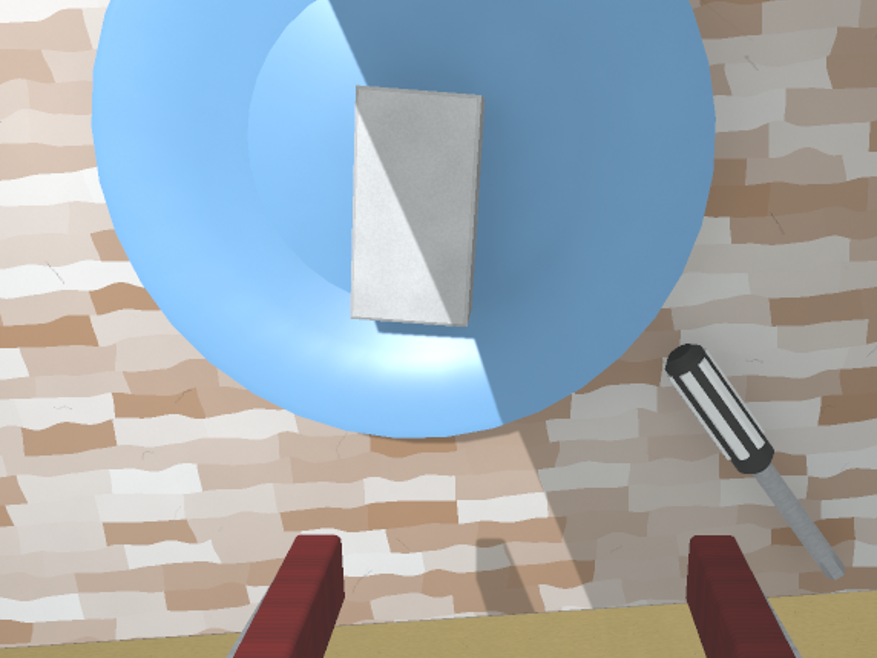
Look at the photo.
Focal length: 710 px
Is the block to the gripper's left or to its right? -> left
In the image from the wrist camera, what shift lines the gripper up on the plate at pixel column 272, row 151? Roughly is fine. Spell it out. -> eighty-five millimetres to the left and seventy-eight millimetres up
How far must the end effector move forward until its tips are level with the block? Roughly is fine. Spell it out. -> ninety-four millimetres
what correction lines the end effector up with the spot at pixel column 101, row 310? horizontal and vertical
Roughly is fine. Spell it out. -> one hundred fifty-three millimetres to the left and twenty millimetres up
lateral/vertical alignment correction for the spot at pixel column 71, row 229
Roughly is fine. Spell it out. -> one hundred sixty millimetres to the left and fifty-one millimetres up
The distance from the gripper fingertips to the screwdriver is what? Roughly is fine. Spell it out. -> one hundred thirty-nine millimetres
